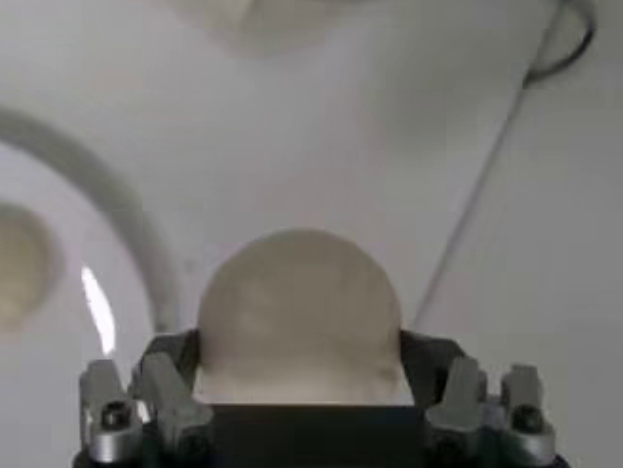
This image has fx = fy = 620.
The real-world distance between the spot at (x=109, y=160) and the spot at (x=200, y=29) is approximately 12.4 cm.
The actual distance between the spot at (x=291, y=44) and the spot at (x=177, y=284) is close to 21.4 cm.
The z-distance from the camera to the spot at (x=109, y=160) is 45.6 cm.
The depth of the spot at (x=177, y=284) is 48.3 cm.
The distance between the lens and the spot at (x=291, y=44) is 50.2 cm.
